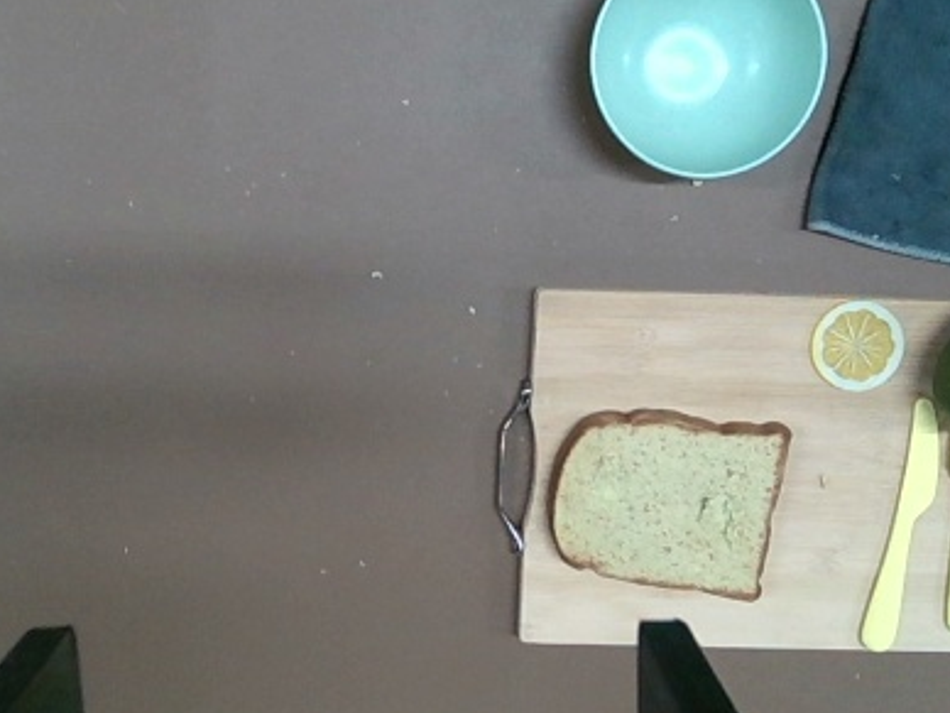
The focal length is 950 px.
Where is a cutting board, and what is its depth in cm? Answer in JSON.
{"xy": [721, 356], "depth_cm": 59.4}
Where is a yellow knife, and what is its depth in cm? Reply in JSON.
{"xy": [921, 471], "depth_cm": 60.4}
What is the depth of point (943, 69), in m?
0.58
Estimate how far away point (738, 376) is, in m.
0.59
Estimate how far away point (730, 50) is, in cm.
56.3
